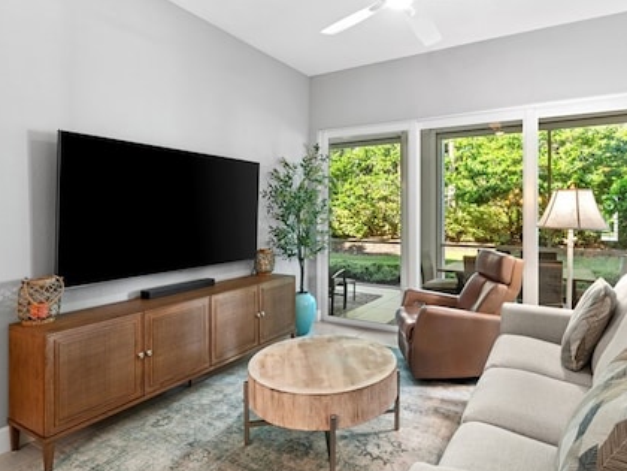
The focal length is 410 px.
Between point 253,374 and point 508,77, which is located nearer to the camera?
point 253,374

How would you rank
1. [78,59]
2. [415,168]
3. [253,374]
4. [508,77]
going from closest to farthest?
[253,374] < [78,59] < [508,77] < [415,168]

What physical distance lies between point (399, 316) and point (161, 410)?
174 cm

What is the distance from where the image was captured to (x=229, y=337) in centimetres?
318

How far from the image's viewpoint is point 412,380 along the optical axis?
9.82 feet

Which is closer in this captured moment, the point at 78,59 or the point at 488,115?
the point at 78,59

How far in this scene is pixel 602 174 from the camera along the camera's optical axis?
3038 millimetres

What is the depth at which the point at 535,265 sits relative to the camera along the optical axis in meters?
3.38

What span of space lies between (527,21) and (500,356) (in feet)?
8.75

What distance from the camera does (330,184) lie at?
14.9ft

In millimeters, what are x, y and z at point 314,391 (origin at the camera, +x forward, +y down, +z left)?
(1905, 692, -20)

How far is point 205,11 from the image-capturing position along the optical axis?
10.6ft

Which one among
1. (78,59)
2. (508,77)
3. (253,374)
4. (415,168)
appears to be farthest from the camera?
(415,168)

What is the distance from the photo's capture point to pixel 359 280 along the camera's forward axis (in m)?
4.54

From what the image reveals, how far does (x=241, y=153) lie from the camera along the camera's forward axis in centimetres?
384

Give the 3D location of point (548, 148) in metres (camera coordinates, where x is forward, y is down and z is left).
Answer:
(3.26, -0.75, -2.05)

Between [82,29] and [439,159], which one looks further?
[439,159]

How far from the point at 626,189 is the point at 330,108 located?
117 inches

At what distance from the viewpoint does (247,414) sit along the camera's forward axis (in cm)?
230

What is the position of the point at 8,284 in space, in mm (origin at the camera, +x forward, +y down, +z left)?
(2432, 247, 1588)

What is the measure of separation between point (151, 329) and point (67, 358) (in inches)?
18.5

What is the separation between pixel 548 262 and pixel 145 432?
3206 mm

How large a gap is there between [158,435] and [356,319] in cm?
244
